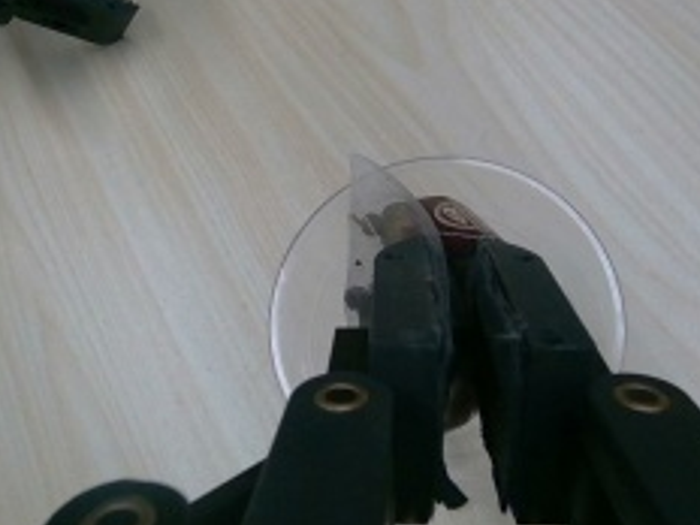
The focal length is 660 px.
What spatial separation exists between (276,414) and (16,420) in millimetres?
92

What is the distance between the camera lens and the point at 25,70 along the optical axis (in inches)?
11.27

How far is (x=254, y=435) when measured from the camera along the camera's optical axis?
0.728ft

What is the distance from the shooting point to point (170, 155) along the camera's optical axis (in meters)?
0.262

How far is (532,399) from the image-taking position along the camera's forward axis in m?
0.077

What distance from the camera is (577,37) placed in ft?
0.830

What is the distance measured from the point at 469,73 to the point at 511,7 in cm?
3.6

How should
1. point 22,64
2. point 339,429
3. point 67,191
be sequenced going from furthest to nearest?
point 22,64 > point 67,191 > point 339,429

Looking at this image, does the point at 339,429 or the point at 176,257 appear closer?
the point at 339,429

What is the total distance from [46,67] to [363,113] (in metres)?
0.139

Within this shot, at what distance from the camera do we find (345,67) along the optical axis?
0.866ft

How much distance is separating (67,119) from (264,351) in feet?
0.432

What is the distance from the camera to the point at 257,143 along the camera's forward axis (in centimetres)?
25.9

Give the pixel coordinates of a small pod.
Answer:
[451, 215]

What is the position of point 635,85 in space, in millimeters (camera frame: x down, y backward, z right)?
(-68, -243, 109)

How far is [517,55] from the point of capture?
0.834 ft

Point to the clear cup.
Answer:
[577, 264]

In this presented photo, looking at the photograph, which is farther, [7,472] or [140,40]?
[140,40]

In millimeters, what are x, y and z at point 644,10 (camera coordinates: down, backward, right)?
(-101, -253, 118)
